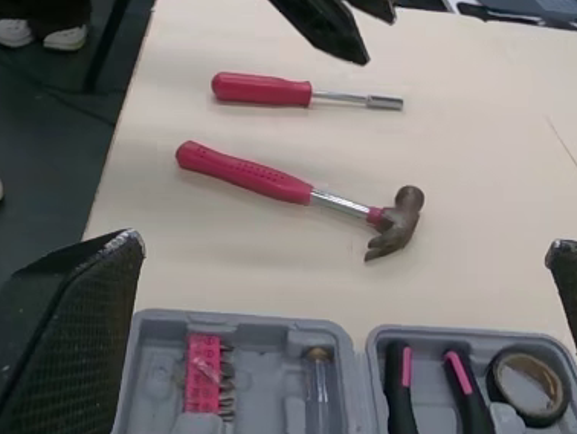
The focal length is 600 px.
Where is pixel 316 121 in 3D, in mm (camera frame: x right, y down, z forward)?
(25, -83, 523)

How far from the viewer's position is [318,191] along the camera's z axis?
0.435 meters

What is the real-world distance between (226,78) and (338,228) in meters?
0.186

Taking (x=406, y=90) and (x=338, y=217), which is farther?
(x=406, y=90)

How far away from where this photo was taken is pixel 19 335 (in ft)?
0.211

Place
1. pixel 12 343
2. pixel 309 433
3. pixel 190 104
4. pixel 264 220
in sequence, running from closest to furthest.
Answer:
pixel 12 343, pixel 309 433, pixel 264 220, pixel 190 104

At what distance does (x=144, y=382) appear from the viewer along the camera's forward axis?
0.308m

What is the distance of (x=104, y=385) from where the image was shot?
81 mm

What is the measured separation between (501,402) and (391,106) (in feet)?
1.022

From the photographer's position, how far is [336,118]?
20.82 inches

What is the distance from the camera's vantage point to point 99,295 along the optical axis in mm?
82

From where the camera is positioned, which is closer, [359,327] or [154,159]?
[359,327]

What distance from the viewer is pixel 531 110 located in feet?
1.925

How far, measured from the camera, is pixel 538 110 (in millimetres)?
588

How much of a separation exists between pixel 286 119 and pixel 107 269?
0.443 m

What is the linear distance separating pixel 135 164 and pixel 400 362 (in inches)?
9.79

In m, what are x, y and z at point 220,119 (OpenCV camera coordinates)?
(-0.057, -0.082, 0.507)

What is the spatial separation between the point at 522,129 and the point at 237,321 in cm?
36.9

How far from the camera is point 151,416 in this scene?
29.4cm

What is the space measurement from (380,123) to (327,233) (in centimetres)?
16.0

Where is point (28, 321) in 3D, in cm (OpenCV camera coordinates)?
(-2.9, 1.1, 6.6)

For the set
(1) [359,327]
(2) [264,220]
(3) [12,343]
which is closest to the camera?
(3) [12,343]
